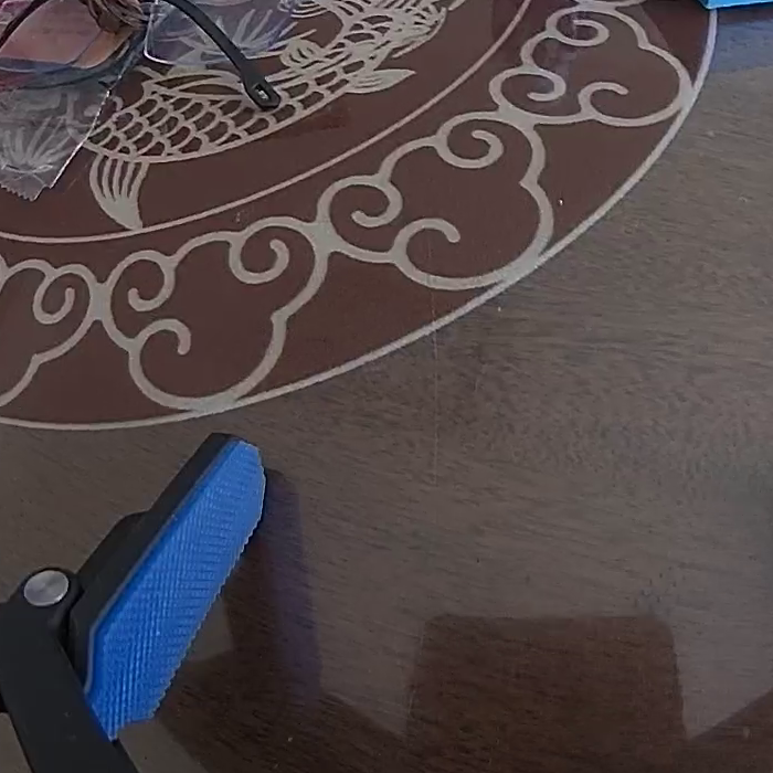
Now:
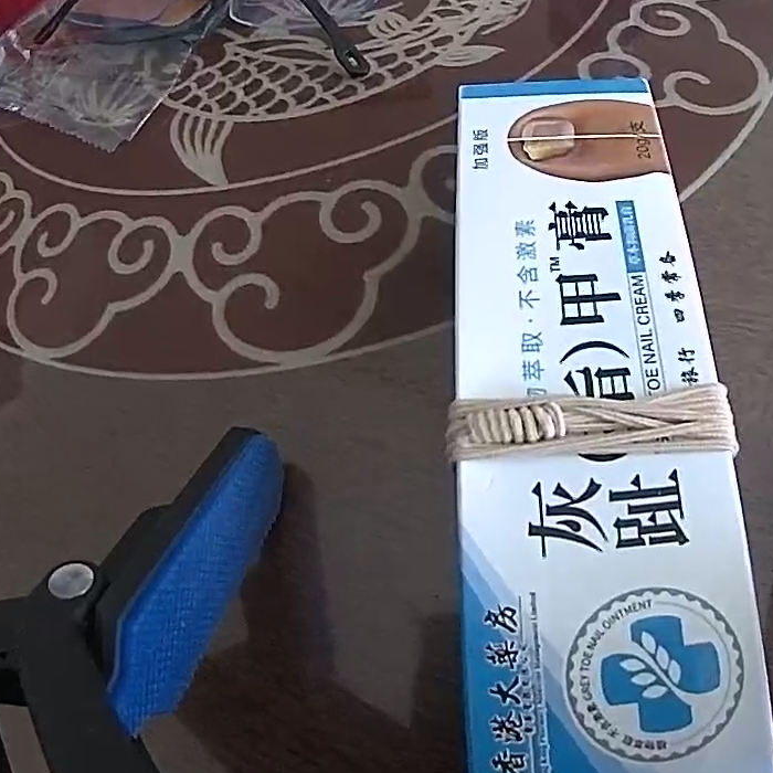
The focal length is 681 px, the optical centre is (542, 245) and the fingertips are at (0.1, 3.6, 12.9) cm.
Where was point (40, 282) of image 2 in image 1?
out of view
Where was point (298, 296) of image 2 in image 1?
[210, 340]
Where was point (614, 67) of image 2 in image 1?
[528, 83]
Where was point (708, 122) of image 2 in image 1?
[625, 133]
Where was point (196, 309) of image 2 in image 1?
[114, 358]
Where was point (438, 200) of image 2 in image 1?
[346, 234]
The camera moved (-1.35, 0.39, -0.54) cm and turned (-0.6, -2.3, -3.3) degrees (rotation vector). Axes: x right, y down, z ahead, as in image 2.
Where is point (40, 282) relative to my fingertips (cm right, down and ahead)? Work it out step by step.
In image 1: out of view, so can't triangulate
Depth ≈ 13.9 cm
Right of the camera ≈ -12.8 cm
Down from the camera ≈ 0.9 cm
From the fingertips = (right, down, depth) - fingertips = (-12.8, 0.9, 13.9) - (0.1, 3.6, 12.9) = (-12.9, -2.7, 1.0) cm
Between the fingers? no
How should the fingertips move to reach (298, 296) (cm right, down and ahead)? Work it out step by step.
In image 1: (210, 340)
Lens distortion: too large to triangulate
Depth ≈ 13.7 cm
Right of the camera ≈ -5.2 cm
Down from the camera ≈ 1.1 cm
From the fingertips = (right, down, depth) - fingertips = (-5.2, 1.1, 13.7) - (0.1, 3.6, 12.9) = (-5.3, -2.5, 0.8) cm
Between the fingers? no
